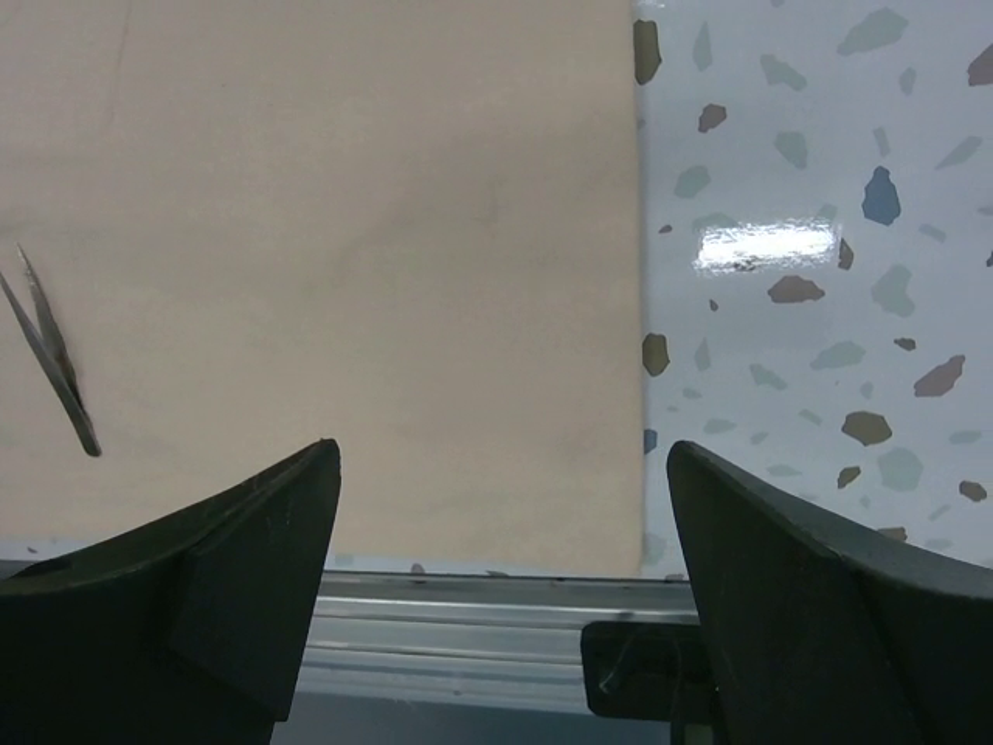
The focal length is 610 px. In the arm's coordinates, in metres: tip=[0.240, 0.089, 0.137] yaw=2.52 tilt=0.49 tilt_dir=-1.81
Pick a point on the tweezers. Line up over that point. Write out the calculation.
Tweezers: at (50, 349)
Going straight down, the gripper lands at: (563, 304)
Gap right in the picture ≈ -0.275 m
Gap up in the picture ≈ -0.039 m
Picture right, in the arm's axes = (cos(yaw), sin(yaw)) = (cos(2.52), sin(2.52)) = (-0.813, 0.582)
Picture up, in the arm's axes = (-sin(yaw), cos(yaw)) = (-0.582, -0.813)
Move = gap right × picture right + gap up × picture up = -0.275 × (-0.813, 0.582) + (-0.039) × (-0.582, -0.813) = (0.246, -0.128) m
New position = tip + move = (0.240, 0.089) + (0.246, -0.128) = (0.486, -0.039) m
Length of the move = √(0.246² + (-0.128)²) = 0.277 m
Lined up before moving (within 0.02 m)? 0.277 ≥ 0.02, so no
